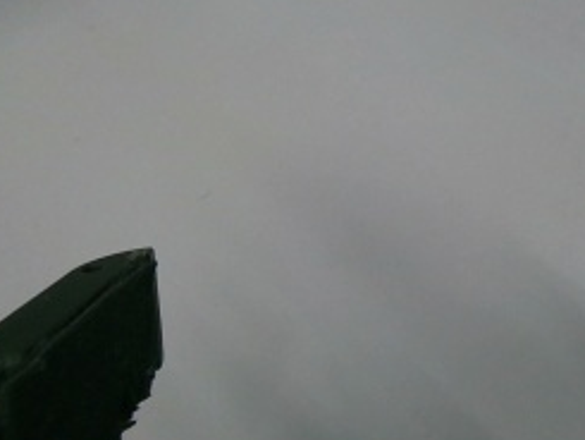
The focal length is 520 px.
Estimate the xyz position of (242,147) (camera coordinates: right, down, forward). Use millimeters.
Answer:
(-18, -27, 198)

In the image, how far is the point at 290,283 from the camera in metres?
0.160

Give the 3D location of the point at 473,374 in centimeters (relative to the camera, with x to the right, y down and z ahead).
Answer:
(4.9, 4.2, 13.5)

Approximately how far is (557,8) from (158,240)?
20.4 cm

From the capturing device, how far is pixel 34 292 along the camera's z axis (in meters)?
0.171

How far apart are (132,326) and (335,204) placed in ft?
0.340

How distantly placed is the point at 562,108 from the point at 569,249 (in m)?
0.067

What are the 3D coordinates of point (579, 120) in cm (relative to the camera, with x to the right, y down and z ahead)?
(10.9, -3.8, 18.6)

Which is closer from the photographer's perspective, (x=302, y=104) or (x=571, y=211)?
(x=571, y=211)

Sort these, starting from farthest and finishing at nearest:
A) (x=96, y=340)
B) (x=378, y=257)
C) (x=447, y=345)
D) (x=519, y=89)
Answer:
(x=519, y=89) → (x=378, y=257) → (x=447, y=345) → (x=96, y=340)

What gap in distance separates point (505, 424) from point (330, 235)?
76 millimetres

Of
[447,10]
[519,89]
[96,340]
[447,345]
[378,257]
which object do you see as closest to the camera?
[96,340]

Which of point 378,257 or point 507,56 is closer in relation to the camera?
point 378,257

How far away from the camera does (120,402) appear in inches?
3.13

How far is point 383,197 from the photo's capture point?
0.576 feet

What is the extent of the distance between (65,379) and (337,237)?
0.359 feet

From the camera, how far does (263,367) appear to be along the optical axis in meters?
0.145

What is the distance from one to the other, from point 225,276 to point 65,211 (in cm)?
6.5

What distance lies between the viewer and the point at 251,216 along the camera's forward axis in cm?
17.8

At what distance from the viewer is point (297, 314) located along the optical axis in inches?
6.04

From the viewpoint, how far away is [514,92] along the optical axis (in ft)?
0.653

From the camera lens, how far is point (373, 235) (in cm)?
16.7

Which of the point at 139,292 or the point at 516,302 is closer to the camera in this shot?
the point at 139,292
